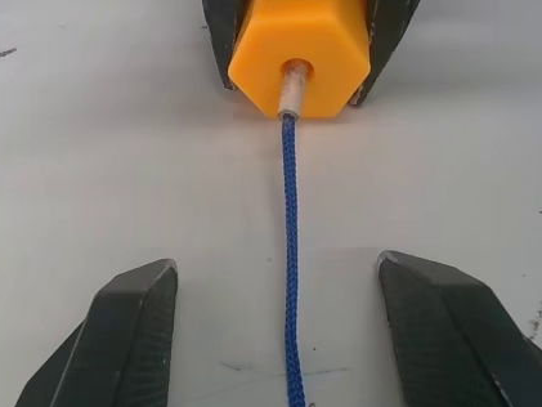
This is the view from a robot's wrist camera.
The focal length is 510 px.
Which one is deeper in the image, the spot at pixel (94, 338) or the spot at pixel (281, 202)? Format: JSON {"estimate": "spot at pixel (281, 202)"}
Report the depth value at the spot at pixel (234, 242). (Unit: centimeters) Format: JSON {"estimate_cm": 10.7}
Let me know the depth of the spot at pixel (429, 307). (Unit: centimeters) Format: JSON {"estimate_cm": 7.5}
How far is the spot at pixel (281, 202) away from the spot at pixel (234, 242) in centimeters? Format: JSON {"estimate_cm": 1.4}
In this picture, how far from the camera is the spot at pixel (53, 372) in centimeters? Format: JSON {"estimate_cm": 6.3}
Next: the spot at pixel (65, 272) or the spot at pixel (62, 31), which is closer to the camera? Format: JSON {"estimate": "spot at pixel (65, 272)"}
